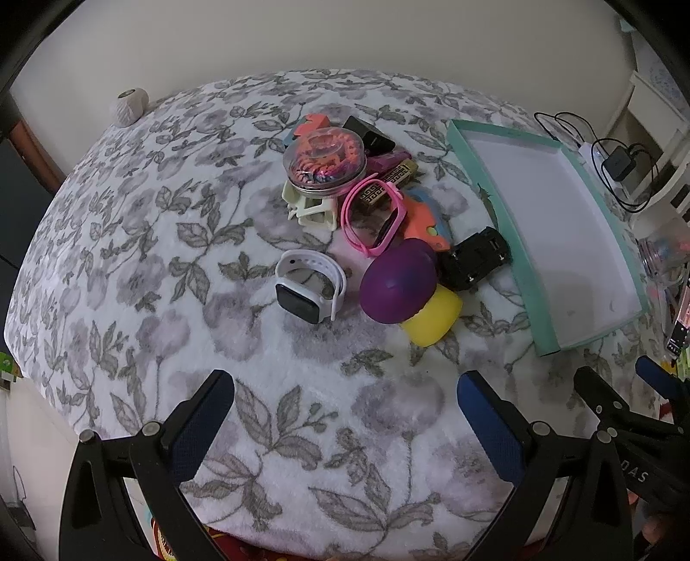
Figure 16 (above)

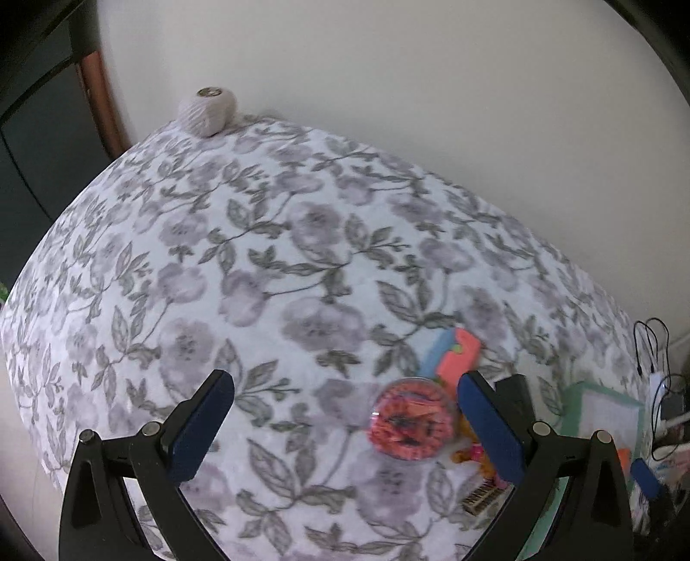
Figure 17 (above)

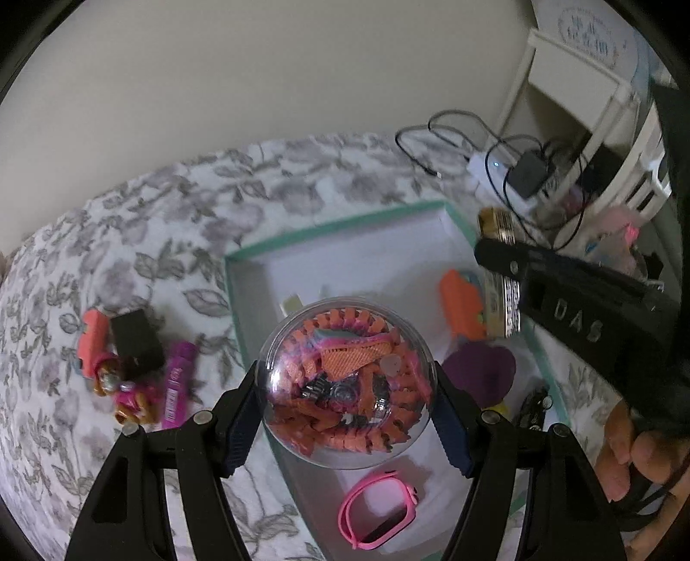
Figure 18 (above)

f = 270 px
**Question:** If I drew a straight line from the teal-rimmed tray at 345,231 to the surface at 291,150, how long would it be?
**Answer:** about 18.0 centimetres

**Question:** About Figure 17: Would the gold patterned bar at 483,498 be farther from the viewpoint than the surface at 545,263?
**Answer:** no

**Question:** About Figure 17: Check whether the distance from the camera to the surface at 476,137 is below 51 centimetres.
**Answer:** yes

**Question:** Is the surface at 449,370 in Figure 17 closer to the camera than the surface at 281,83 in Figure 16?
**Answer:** yes

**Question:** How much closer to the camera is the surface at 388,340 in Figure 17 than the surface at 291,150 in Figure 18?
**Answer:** 8.5 centimetres

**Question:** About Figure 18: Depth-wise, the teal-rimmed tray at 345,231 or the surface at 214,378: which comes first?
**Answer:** the surface at 214,378

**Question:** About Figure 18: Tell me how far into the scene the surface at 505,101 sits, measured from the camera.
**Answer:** about 33.8 centimetres

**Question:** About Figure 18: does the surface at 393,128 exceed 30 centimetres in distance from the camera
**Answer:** yes

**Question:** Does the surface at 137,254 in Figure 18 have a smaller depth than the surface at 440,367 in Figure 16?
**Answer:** no

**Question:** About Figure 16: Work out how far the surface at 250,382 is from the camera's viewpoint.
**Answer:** about 18.6 centimetres

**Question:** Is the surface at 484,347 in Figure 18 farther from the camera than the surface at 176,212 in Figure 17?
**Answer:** no

